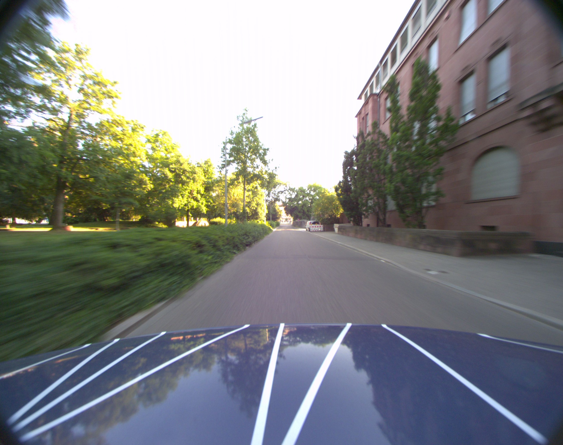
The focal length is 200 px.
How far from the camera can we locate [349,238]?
1921 centimetres

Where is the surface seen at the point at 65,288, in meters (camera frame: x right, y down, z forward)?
(-3.12, 0.92, 2.84)

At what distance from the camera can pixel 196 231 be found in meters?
9.66

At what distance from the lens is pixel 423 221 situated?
11.6 meters

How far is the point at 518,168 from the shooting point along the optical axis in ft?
27.6

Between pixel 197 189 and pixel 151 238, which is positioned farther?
pixel 197 189

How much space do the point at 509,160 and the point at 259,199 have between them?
45036 mm

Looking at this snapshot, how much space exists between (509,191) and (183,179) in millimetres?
32416

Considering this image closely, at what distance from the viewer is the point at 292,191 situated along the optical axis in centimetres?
7142

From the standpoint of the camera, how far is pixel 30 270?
298 cm

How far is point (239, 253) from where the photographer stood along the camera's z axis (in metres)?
9.81

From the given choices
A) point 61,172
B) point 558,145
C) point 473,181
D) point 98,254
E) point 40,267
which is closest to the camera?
point 40,267

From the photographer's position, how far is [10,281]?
2.76 m

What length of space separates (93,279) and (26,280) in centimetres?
68

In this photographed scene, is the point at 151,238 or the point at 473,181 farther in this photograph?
the point at 473,181

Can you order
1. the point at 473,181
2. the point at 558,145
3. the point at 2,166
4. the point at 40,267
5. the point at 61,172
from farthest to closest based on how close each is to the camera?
the point at 61,172 → the point at 2,166 → the point at 473,181 → the point at 558,145 → the point at 40,267

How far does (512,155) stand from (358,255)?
7888mm

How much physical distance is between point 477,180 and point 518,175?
71.6 inches

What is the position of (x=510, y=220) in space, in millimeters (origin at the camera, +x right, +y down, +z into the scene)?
(9835, -167, 8545)

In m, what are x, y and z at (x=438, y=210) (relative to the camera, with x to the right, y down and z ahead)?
(9.87, -0.92, 12.54)

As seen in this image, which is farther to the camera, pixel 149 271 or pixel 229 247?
pixel 229 247

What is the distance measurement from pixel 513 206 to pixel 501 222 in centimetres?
80

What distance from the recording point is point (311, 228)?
33397 mm
